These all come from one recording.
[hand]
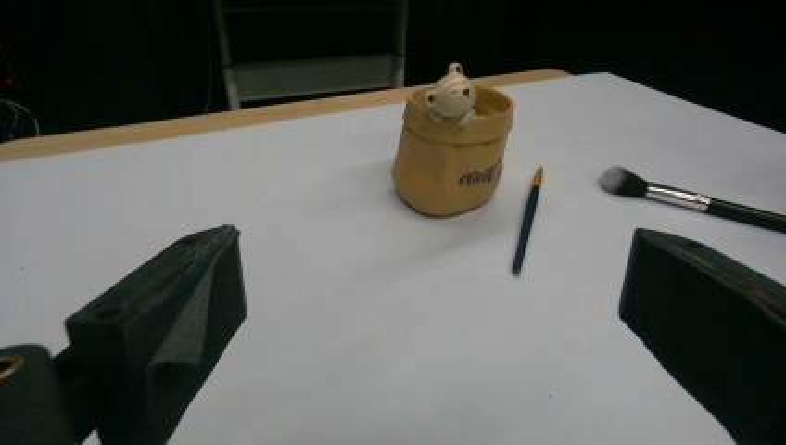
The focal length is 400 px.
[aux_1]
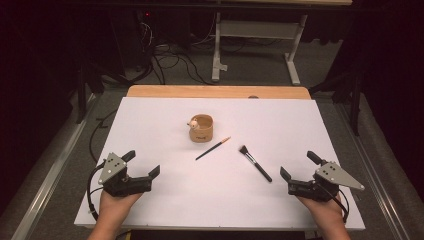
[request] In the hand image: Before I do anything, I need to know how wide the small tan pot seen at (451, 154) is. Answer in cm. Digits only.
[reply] 7.5
